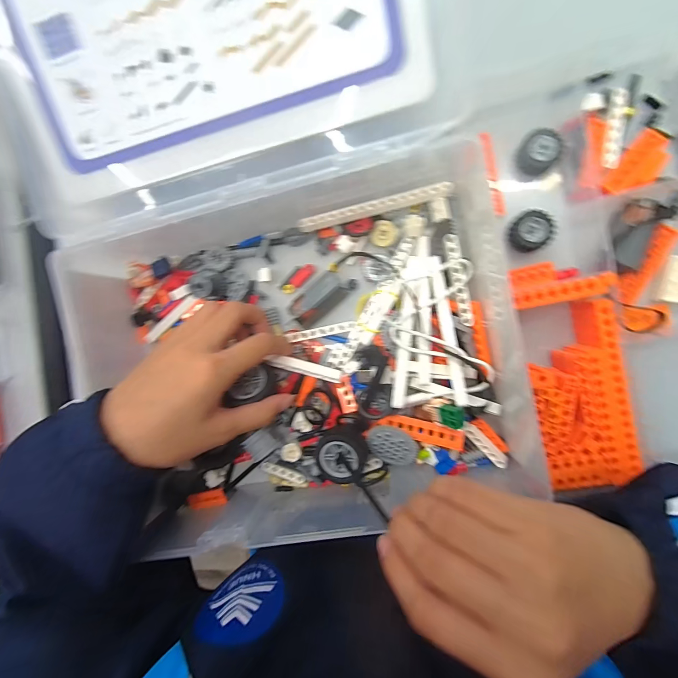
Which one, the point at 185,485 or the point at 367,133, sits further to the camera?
the point at 185,485

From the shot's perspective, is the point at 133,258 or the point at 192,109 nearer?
the point at 192,109

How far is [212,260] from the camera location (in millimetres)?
281

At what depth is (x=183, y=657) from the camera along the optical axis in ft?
0.720

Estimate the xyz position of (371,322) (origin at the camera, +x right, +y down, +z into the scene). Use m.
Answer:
(0.027, -0.014, 0.271)

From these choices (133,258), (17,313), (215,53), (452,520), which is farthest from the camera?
(17,313)

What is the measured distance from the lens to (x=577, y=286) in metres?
0.222

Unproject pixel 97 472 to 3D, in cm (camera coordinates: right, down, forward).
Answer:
(-13.3, 7.4, 18.2)

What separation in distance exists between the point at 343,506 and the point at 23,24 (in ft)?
1.335

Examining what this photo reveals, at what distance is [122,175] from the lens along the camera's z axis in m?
0.226

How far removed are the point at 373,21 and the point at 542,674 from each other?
0.329m

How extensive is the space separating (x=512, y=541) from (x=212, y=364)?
0.183m

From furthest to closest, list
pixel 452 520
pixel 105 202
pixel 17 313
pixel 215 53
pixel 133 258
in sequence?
pixel 17 313, pixel 133 258, pixel 105 202, pixel 215 53, pixel 452 520

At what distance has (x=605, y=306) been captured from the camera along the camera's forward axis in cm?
22.8

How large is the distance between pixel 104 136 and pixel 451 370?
0.293 metres

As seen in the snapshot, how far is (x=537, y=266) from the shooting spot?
0.254 metres

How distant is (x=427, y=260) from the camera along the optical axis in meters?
0.262

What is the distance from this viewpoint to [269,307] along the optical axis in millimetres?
283

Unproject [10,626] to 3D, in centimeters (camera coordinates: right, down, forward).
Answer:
(-23.2, 20.3, 23.3)

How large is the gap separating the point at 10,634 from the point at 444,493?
1.042 feet

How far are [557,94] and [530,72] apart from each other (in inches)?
1.03

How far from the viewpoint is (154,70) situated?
0.209 metres

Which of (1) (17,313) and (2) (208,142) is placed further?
(1) (17,313)
